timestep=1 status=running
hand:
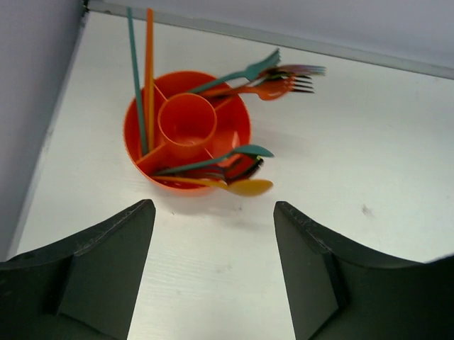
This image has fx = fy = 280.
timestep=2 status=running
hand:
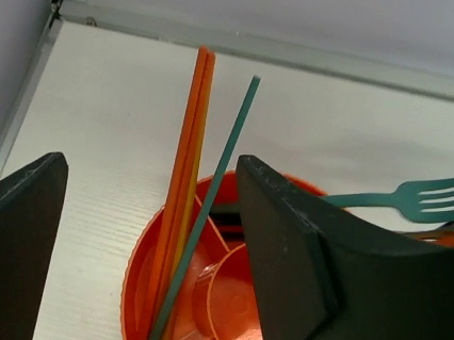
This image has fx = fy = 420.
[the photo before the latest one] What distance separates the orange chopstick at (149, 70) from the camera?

Estimated at 29.8 cm.

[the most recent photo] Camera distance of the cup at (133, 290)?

It's 22.5 cm away.

